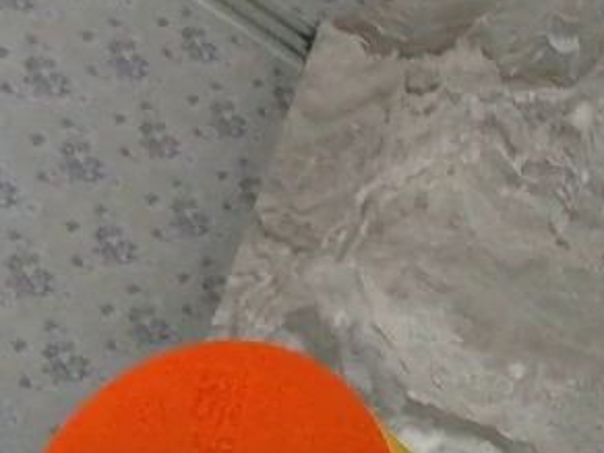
Distance (the surface at [536, 133], the surface at [598, 185]): 2.8 inches
further back: the surface at [307, 251] or the surface at [598, 185]: the surface at [307, 251]
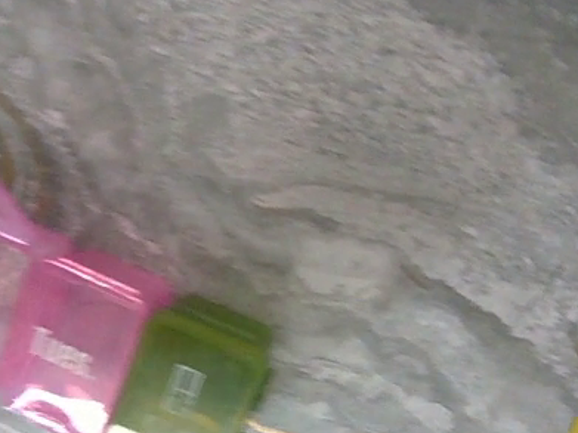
Distance (the surface at [558, 399], the surface at [28, 346]): 5.0 inches
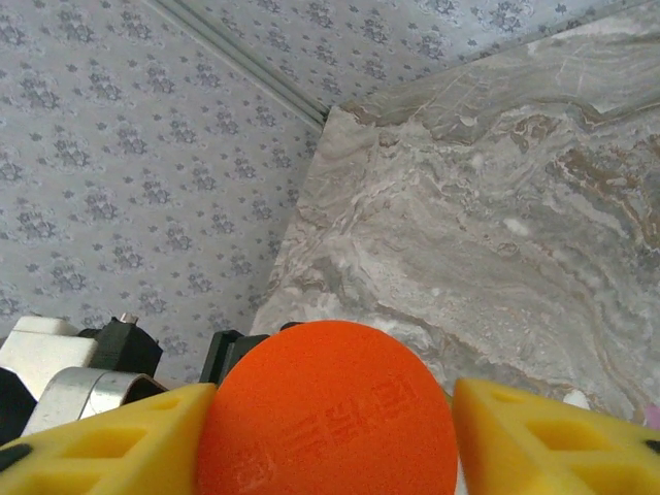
Distance (the surface at [172, 415], the surface at [360, 239]): 21.0 inches
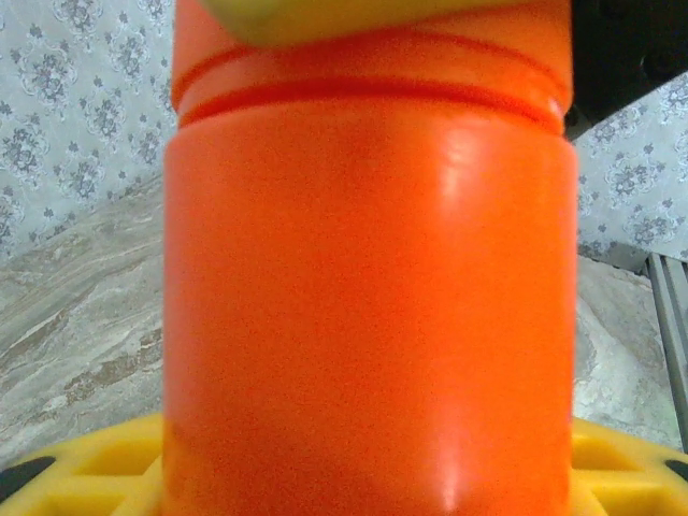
Distance (the surface at [653, 49], the surface at [583, 238]): 25.9 inches
